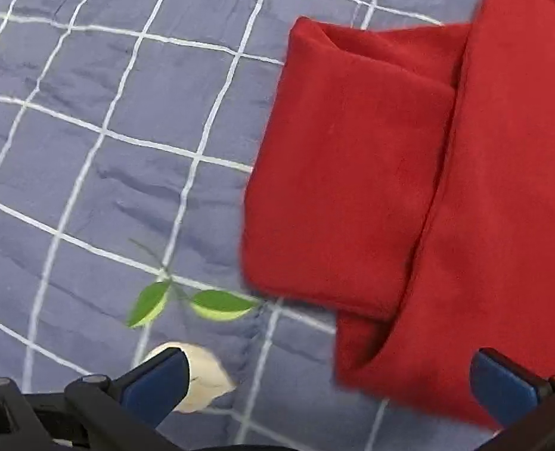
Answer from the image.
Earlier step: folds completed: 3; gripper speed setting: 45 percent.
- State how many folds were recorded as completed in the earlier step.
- 3 folds
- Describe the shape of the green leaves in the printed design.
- They are pointed ovals, wider in the middle and tapering towards the tips.
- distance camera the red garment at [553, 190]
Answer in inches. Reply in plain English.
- It's 8.3 inches away.
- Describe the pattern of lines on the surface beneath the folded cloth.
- White lines cross each other to form a grid on a bluish-grey background.
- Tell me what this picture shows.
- A folded red cloth item lies on a bluish-grey fabric with white grid lines and a printed leaf design, with black and blue gripper fingers at the bottom edge.
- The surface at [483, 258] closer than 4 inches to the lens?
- no
